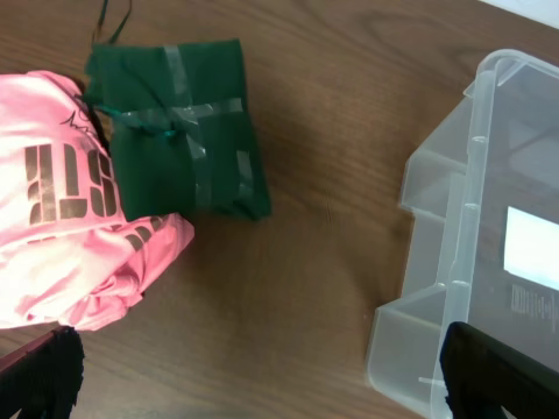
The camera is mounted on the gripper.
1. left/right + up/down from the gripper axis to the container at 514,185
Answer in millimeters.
271 mm to the right; 77 mm down
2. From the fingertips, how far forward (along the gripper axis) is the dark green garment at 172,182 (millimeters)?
200 mm
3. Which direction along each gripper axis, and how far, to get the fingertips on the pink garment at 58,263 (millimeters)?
140 mm to the left; 81 mm down; 154 mm forward
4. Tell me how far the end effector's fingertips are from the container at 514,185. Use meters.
0.406 m
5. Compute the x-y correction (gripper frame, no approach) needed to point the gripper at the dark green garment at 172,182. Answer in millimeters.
63 mm to the left; 37 mm down
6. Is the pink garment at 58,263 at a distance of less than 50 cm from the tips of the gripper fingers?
yes
